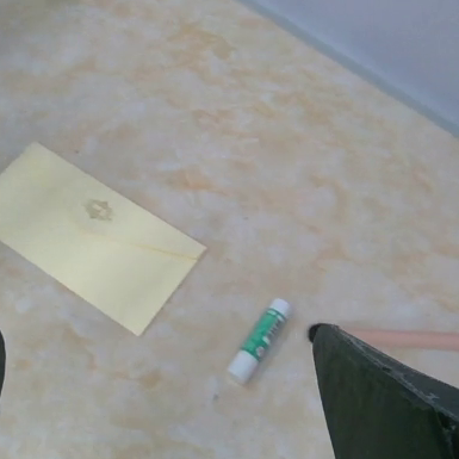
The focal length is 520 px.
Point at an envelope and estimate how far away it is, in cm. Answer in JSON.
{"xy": [104, 246], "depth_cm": 50.0}
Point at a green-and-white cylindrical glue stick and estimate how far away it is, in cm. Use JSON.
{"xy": [268, 326], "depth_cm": 44.8}
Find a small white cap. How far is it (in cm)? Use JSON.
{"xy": [244, 364], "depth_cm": 43.8}
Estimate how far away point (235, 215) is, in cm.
51.9
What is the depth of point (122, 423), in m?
0.430
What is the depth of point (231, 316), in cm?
47.3
